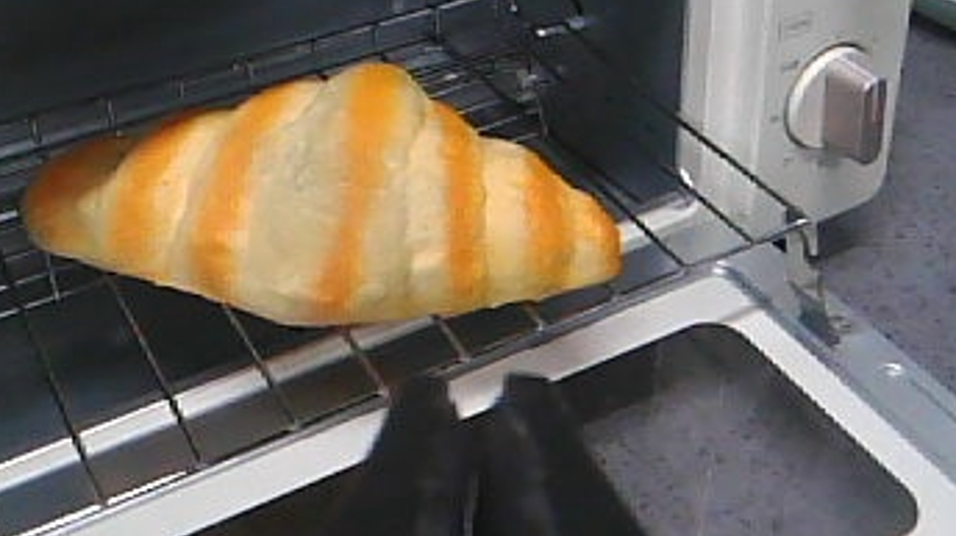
> How much length does the bread have? Tell me briefly.
Roughly 13.9 cm at its longest.
> How far is the bread from where the picture was taken? Tell me briefly.
It's roughly 32.1 cm from the lens.
